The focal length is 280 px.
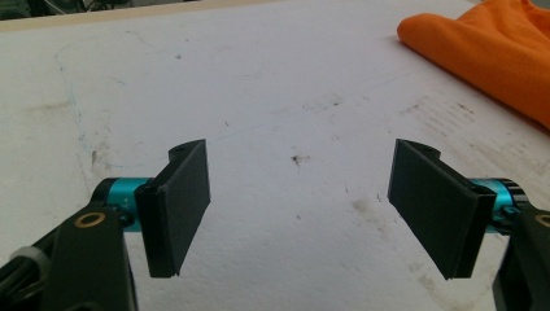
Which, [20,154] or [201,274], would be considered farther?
[20,154]

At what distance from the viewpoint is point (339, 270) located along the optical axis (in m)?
0.14

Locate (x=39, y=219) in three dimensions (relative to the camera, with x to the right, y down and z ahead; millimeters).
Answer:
(-121, 33, 143)

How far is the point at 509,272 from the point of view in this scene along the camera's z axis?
2.67 inches

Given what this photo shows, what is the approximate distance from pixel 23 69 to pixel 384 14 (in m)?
0.41

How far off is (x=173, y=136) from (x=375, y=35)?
279mm

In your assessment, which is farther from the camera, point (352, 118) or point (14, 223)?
point (352, 118)

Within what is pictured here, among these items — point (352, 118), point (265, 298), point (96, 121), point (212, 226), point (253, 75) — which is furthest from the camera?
point (253, 75)

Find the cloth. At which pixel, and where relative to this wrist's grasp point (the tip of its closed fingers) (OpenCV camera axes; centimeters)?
(493,58), offset (19.3, -9.2, 14.7)

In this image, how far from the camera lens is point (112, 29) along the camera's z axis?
27.9 centimetres

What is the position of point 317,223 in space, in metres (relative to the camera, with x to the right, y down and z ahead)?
(0.024, 0.039, 0.162)

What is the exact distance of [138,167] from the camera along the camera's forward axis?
17.2cm

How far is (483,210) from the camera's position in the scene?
0.233ft

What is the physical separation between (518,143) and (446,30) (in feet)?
0.43

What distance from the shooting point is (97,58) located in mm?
242

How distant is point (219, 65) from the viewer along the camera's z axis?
0.26 metres

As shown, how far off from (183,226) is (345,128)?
165mm

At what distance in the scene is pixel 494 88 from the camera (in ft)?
0.86
